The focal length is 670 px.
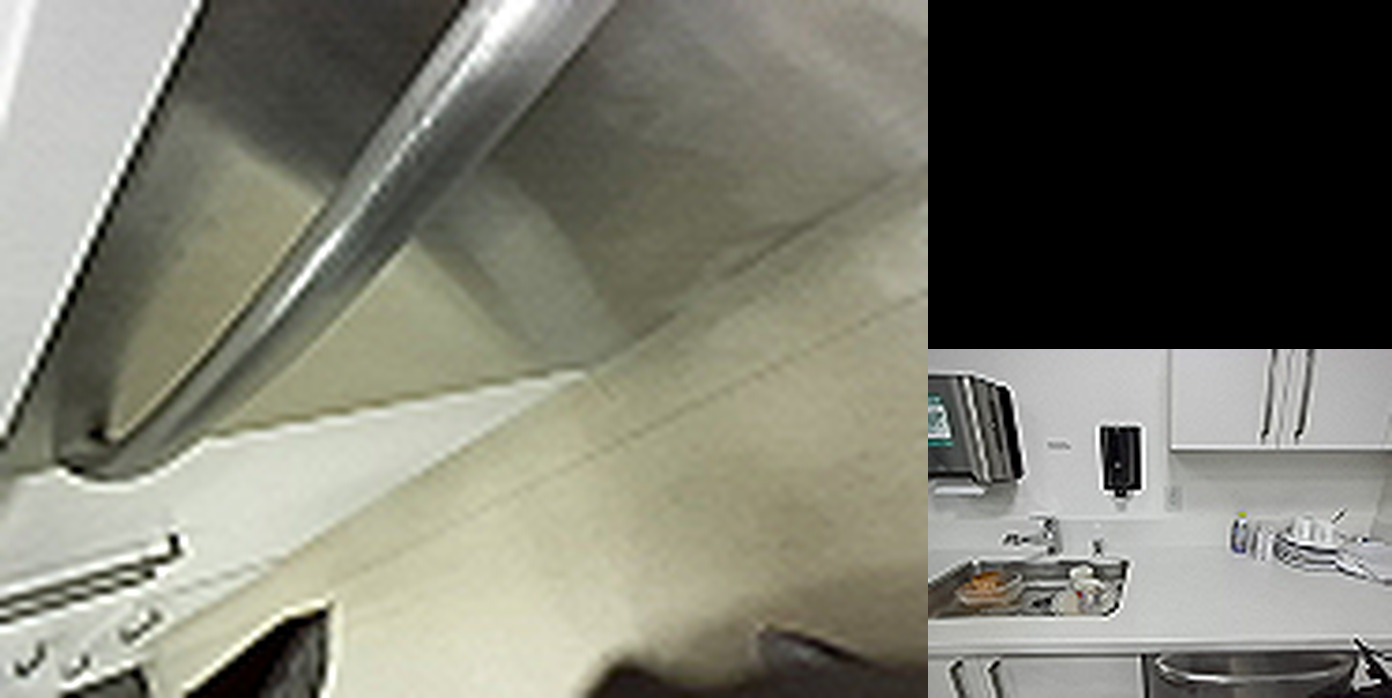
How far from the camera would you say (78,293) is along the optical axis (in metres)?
0.27

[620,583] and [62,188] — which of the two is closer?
[62,188]

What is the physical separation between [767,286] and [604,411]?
29.6 centimetres

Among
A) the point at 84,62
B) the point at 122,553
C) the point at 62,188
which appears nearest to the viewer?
the point at 84,62

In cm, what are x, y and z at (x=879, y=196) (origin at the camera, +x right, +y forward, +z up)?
(46.6, 77.3, 17.2)

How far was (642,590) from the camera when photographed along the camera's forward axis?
100.1cm

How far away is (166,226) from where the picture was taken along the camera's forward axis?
24.8 cm

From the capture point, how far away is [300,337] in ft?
0.79

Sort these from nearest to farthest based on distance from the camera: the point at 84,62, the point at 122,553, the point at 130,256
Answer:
the point at 84,62
the point at 130,256
the point at 122,553

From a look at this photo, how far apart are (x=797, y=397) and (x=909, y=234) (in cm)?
21.9

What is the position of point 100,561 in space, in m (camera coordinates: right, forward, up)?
(-0.454, 0.820, -0.265)

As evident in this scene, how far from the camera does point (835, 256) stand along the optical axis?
80.6cm

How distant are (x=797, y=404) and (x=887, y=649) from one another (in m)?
0.29

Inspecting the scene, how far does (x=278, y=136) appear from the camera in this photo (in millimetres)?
228

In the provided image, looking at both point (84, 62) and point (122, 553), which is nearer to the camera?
point (84, 62)

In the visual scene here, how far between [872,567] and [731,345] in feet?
1.00

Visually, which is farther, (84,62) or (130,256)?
(130,256)

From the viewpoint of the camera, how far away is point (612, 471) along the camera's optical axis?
1.02m

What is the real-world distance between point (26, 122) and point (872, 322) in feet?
2.77

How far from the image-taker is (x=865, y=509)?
2.636 ft

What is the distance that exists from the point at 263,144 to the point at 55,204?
69 millimetres

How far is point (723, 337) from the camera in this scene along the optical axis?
896 mm

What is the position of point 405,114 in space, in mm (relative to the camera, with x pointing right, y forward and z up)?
(-16, 177, 62)
